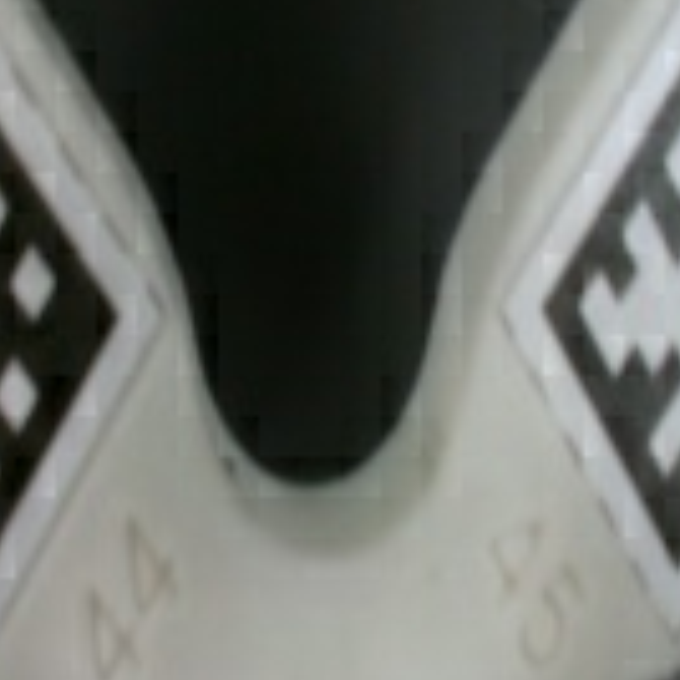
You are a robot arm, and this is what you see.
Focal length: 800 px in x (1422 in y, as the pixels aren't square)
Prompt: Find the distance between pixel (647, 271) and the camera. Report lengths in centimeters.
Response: 7.1 cm

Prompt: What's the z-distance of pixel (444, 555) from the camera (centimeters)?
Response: 7.3 cm

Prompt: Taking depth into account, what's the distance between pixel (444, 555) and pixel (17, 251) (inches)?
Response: 1.6 in

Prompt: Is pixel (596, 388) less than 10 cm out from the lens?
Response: yes

